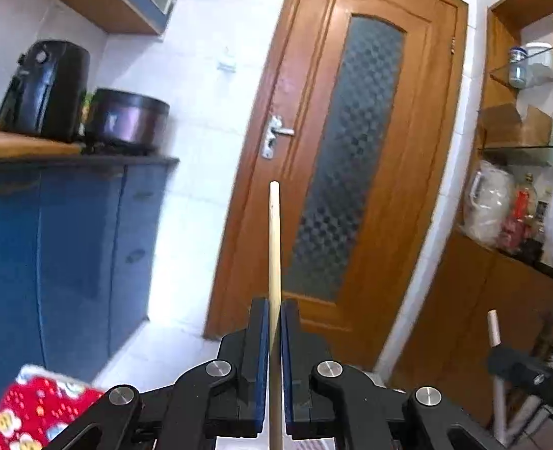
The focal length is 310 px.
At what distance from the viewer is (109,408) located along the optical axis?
0.164ft

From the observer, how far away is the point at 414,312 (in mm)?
1307

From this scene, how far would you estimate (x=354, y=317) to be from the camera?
4.514 feet

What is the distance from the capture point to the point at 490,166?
3.208ft

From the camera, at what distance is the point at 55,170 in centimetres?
53.5

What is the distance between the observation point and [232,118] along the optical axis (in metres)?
1.23

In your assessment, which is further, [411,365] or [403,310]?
[403,310]

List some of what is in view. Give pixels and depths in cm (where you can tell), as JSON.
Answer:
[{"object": "pale wooden chopstick", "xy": [274, 253]}, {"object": "wooden door", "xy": [350, 161], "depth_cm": 125.9}]

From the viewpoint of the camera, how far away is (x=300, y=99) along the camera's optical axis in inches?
47.65

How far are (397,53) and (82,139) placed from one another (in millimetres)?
1319

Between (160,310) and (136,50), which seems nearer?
(136,50)

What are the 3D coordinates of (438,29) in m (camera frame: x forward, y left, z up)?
(1.115, -0.752, 0.909)

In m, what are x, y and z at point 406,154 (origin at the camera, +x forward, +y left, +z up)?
(1.238, -0.552, 0.300)

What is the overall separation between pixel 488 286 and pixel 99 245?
1.20 meters

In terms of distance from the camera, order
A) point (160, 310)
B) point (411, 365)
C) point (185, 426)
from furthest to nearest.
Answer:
point (160, 310) > point (411, 365) > point (185, 426)

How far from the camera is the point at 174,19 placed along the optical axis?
44.94 inches

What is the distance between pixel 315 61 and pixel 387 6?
0.46 m

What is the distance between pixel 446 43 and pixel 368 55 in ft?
1.36
